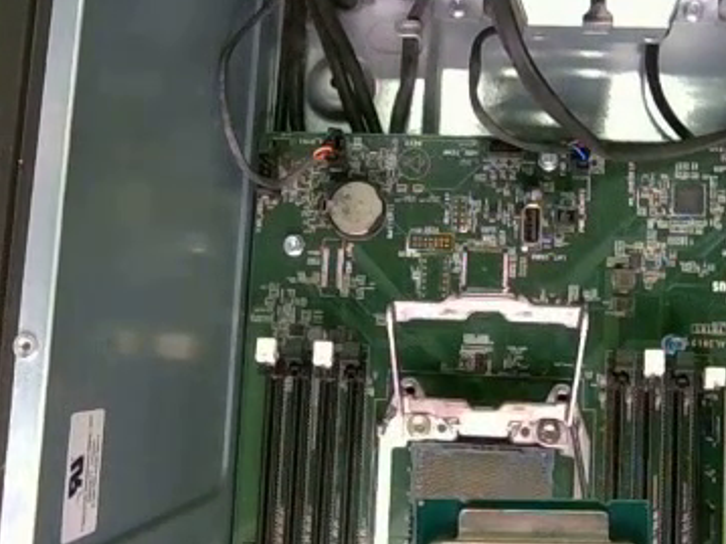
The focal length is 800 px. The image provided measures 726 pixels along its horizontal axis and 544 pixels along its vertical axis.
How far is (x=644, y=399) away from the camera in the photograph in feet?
0.903

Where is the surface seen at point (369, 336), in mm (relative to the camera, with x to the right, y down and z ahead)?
(3, 24, 298)

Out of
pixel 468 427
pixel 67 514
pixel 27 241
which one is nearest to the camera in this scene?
pixel 27 241

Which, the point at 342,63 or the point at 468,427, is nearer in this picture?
the point at 468,427

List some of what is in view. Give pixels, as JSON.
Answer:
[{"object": "cpu cover", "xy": [486, 312]}]

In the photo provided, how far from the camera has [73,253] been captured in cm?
18.4

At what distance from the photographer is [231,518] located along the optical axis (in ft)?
0.982

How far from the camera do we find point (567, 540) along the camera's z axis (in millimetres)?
145

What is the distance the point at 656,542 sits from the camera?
0.273 m

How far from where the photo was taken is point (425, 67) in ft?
1.051

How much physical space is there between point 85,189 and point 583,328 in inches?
6.01

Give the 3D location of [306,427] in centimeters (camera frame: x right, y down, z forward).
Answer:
(-2.0, 5.7, 29.5)

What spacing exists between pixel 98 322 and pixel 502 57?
7.60 inches

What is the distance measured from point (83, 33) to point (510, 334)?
7.09 inches

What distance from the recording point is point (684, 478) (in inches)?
10.63

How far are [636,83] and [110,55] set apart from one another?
200mm

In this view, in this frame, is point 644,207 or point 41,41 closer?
point 41,41

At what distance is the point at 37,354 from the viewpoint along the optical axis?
0.517 feet
